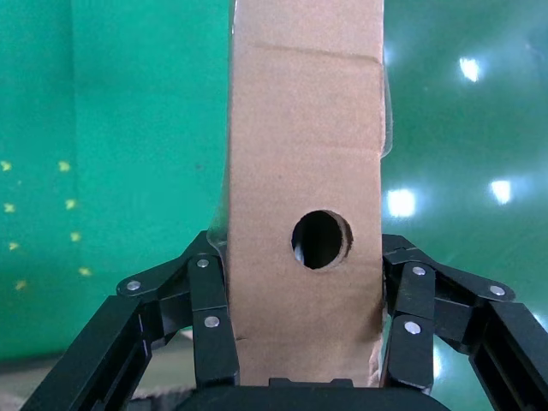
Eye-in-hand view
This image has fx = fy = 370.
Range to the surface at column 178, row 86?
A) 257.7 centimetres B) 29.6 centimetres C) 125.3 centimetres D) 60.9 centimetres
=> D) 60.9 centimetres
How far does the camera sit from the surface at column 65, row 195?
A) 12.8 centimetres B) 51.7 centimetres C) 25.7 centimetres
=> B) 51.7 centimetres
From this vantage point, how far off is the surface at column 38, row 155?
A) 51.5 centimetres B) 82.9 centimetres
=> A) 51.5 centimetres
how much further back is the surface at column 205, row 58 compared to the surface at column 20, row 150
A) 6.0 centimetres B) 13.1 centimetres
=> B) 13.1 centimetres
